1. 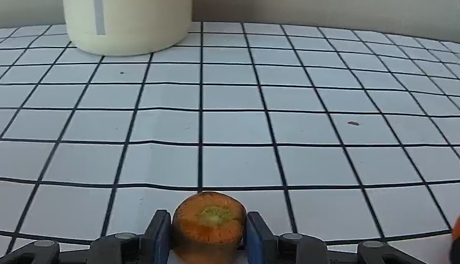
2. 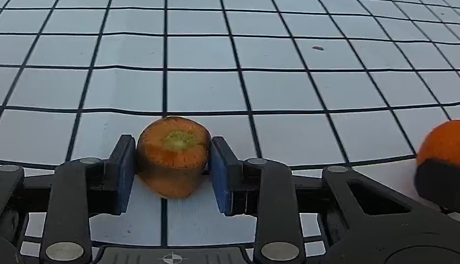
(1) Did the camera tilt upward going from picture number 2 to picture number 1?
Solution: Yes
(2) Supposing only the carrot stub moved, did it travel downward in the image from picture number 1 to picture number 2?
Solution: No
